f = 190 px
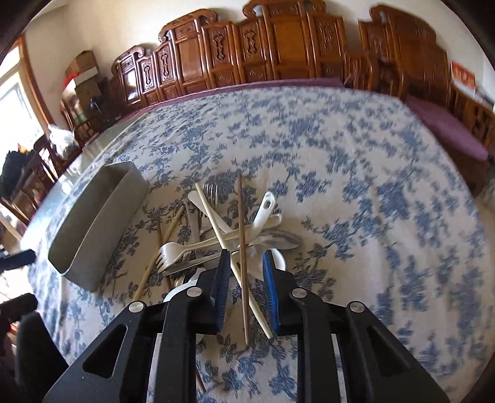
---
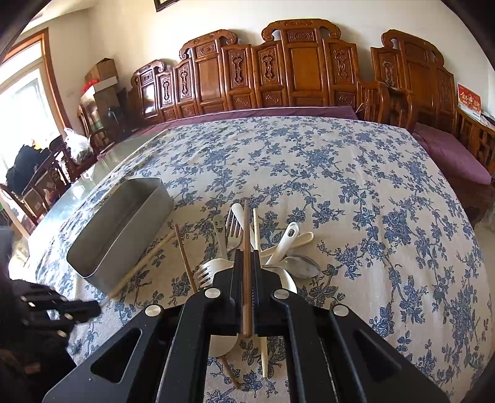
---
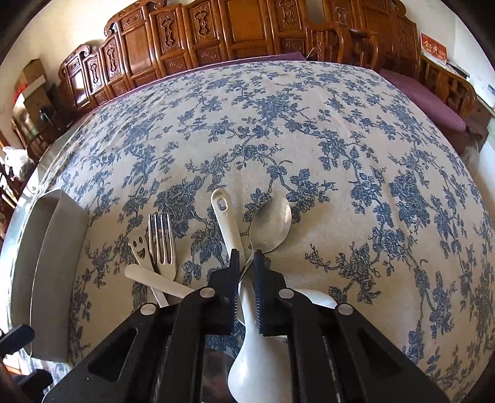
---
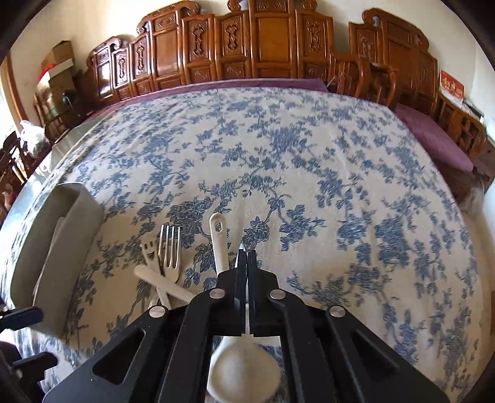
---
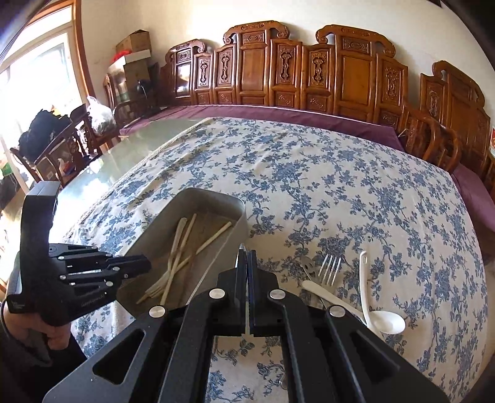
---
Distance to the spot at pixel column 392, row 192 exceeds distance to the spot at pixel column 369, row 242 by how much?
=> Approx. 72mm.
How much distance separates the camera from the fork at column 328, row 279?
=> Approx. 225mm.
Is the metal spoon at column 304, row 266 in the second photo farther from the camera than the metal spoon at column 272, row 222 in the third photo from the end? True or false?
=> True.
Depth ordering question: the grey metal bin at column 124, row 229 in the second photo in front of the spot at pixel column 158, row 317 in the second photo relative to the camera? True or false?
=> False.
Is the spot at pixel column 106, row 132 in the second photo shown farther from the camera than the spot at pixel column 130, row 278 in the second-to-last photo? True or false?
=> True.
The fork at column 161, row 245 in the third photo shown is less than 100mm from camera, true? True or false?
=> False.
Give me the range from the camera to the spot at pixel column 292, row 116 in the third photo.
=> Approx. 223mm.
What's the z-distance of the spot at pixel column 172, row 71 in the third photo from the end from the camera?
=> Approx. 905mm.
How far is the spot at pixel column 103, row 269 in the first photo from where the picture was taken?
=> Approx. 196mm.
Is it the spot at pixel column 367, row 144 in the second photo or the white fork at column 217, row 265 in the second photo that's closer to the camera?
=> The white fork at column 217, row 265 in the second photo.
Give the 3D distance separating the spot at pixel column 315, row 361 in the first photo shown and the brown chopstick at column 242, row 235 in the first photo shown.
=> Approx. 145mm.
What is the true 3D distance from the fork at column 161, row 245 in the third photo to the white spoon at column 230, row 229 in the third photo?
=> Approx. 62mm.
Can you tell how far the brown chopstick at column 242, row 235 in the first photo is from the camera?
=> Approx. 181mm.
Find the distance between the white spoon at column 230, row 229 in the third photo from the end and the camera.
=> Approx. 142mm.
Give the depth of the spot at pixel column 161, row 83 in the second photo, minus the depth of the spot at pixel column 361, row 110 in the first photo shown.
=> 984mm.
